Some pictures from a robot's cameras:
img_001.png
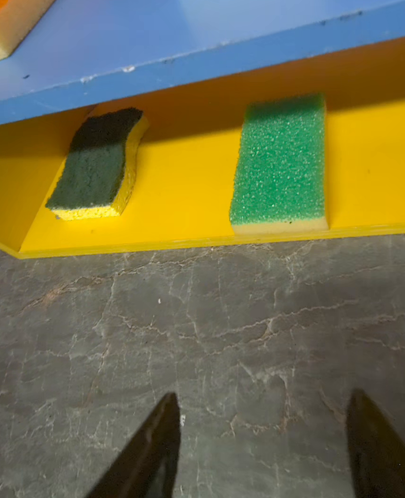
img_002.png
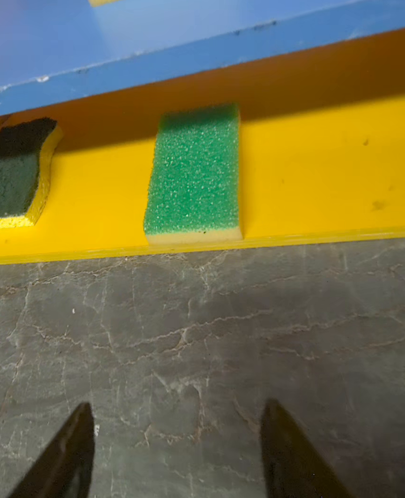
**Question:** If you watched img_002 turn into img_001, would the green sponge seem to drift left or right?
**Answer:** right

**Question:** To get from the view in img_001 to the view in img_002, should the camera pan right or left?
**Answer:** right

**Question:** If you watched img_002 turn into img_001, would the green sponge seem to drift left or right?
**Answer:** right

